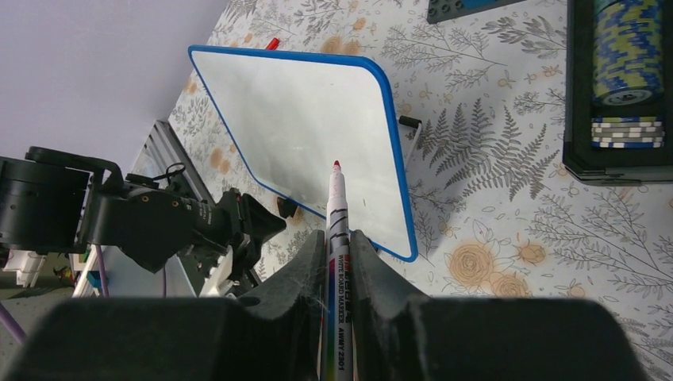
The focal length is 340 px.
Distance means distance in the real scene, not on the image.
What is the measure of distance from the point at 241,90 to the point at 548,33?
31.5 cm

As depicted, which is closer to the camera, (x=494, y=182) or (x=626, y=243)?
(x=626, y=243)

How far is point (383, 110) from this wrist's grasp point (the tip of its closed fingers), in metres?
0.13

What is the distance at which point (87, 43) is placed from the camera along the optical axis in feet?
2.24

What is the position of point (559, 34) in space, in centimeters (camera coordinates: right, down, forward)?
(21.0, -15.3, 32.5)

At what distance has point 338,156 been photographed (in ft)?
1.08

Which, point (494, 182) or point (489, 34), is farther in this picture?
point (489, 34)

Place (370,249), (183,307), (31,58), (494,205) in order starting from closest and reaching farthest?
(183,307), (370,249), (494,205), (31,58)

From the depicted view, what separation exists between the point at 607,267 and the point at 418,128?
22.2 centimetres

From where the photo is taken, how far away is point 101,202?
0.807 feet

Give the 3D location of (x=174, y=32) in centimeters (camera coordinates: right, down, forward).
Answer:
(-37.1, -36.1, 76.0)

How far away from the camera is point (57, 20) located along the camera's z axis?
2.094ft

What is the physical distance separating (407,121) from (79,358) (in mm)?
401

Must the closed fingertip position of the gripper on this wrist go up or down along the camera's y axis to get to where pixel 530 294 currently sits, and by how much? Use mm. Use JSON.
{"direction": "down", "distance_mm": 70}

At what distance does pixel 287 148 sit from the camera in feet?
1.26

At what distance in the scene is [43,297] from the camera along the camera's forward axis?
2.26 m

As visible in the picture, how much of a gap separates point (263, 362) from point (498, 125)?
1.168 ft

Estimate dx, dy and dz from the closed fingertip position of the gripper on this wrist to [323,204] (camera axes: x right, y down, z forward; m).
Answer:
(-0.019, -0.006, 0.268)

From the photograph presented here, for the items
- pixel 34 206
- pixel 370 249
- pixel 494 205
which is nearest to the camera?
pixel 370 249

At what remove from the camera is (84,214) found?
0.28 metres

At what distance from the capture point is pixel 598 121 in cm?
24.5

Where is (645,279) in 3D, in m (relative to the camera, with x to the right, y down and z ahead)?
(0.233, 0.064, 0.259)

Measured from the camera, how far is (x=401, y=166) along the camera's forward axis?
275 mm

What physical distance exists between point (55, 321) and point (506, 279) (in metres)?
0.34

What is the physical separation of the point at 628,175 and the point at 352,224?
25.1cm

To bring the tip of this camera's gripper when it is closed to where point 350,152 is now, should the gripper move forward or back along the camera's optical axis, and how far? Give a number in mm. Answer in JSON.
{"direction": "forward", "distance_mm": 160}

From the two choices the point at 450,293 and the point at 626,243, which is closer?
the point at 626,243
